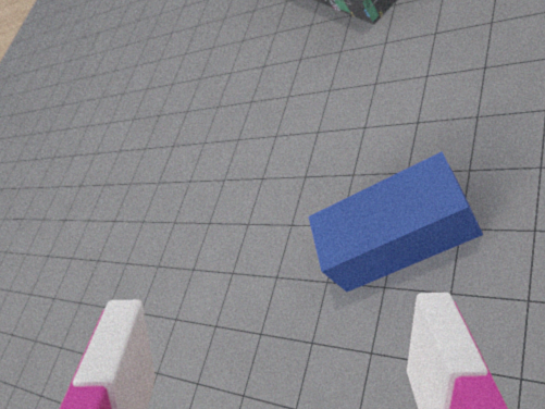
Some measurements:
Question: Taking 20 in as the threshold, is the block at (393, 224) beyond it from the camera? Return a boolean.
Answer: False

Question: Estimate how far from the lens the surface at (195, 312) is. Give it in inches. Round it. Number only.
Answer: 15

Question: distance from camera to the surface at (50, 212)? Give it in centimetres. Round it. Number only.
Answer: 55

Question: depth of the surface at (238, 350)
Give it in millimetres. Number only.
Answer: 341

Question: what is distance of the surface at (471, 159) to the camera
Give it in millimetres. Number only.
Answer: 316

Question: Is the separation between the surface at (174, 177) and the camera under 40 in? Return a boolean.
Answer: True

